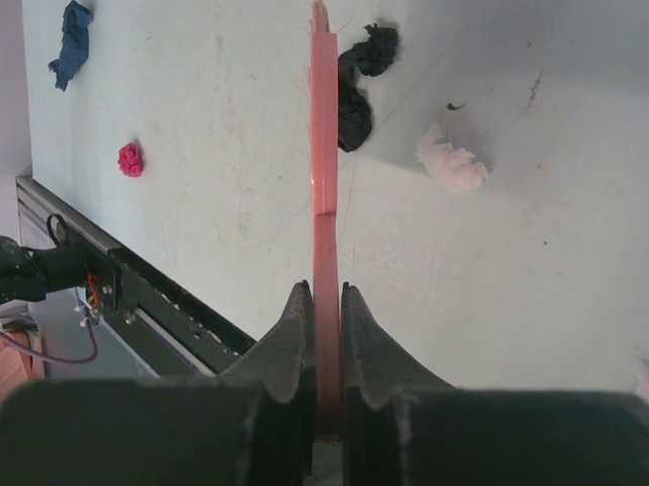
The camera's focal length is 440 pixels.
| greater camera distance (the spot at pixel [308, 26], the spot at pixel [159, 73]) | spot at pixel [159, 73] |
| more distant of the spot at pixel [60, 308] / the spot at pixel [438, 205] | spot at pixel [60, 308] |
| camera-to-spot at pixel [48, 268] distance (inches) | 24 |
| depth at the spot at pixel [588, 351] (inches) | 9 |
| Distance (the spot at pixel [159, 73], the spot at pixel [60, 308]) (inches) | 21 |
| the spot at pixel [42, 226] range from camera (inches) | 30 |
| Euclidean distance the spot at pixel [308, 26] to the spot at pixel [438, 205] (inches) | 7 |
